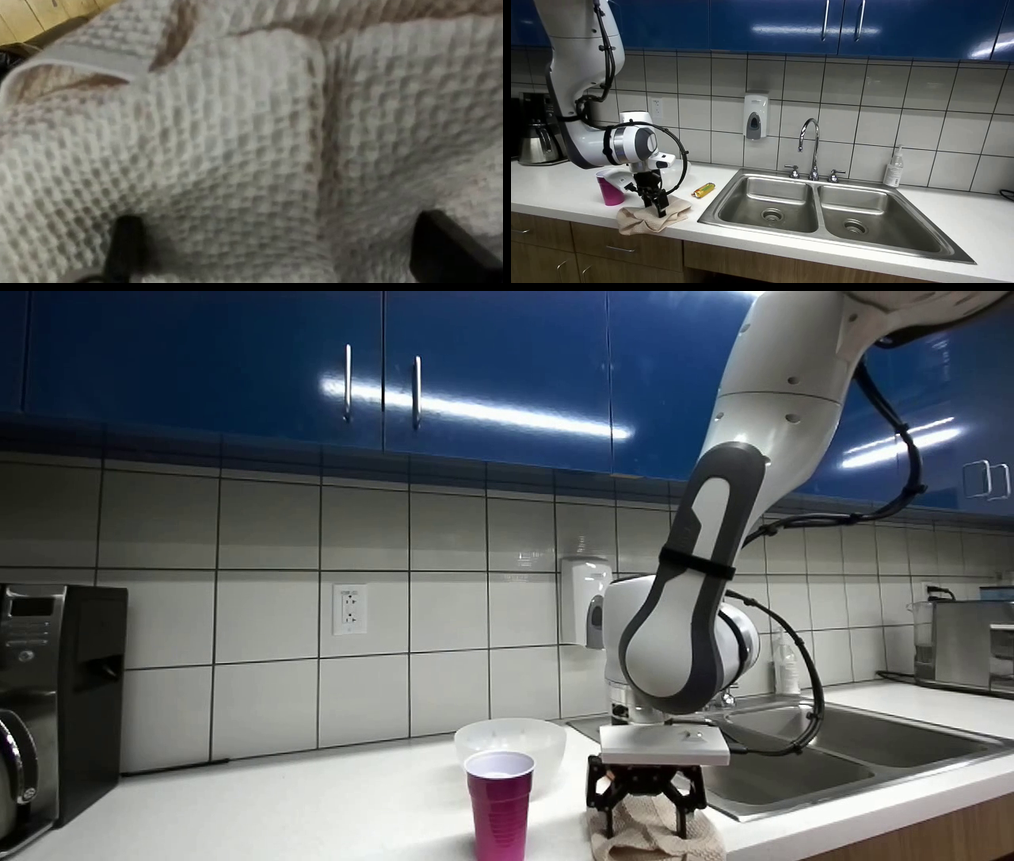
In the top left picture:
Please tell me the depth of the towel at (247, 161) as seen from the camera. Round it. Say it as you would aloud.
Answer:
thirteen centimetres
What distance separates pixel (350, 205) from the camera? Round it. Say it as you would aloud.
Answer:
fifteen centimetres
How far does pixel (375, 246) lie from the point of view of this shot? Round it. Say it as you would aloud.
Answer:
sixteen centimetres
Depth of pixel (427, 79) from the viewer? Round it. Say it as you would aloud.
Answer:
thirteen centimetres
